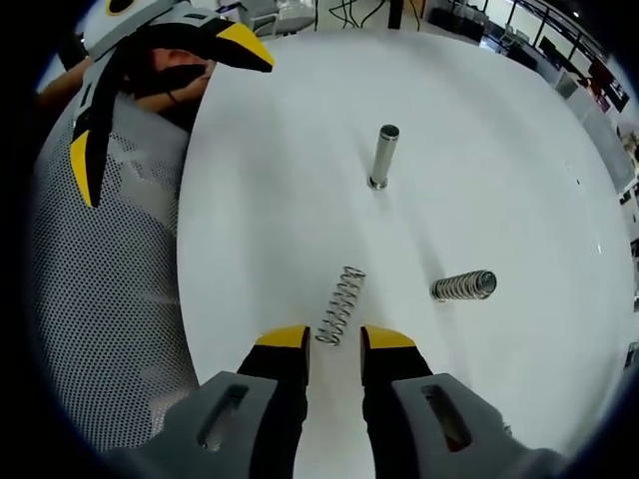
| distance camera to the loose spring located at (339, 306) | 0.133 m |
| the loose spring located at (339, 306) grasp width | 0.017 m |
